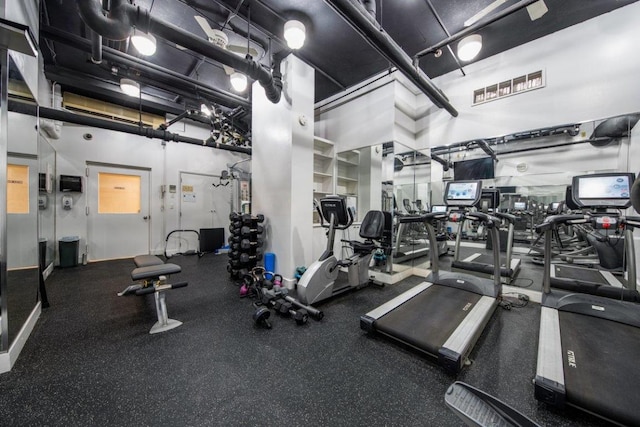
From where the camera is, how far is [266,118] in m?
4.11

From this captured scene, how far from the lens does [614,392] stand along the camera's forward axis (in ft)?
4.43

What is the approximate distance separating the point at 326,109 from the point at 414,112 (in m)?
1.94

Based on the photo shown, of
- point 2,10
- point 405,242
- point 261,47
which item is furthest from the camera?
point 405,242

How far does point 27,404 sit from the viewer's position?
4.86ft

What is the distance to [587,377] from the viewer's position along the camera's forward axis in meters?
1.47

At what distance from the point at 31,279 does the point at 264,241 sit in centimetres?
281

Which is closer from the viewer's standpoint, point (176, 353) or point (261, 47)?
point (176, 353)

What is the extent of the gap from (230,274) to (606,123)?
241 inches

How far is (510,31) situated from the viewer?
3.46 metres

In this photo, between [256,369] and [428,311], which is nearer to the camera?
[256,369]

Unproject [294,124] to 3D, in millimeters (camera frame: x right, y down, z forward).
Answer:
(-409, -1427, 3650)

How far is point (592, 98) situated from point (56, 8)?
7438 mm

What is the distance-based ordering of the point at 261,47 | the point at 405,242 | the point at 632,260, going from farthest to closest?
the point at 405,242, the point at 261,47, the point at 632,260

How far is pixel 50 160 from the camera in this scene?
4535 mm

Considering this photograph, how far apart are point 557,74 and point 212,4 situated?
5.03 m

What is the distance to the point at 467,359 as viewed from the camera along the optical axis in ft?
6.29

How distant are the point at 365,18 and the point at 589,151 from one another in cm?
388

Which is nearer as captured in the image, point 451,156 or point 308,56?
point 308,56

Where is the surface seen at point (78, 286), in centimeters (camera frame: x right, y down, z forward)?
(-388, 117, 365)

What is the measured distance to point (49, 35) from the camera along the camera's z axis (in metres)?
3.05

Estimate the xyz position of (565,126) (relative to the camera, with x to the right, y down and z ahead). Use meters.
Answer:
(3.60, -1.28, 3.34)

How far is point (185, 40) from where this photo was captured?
2.53 metres
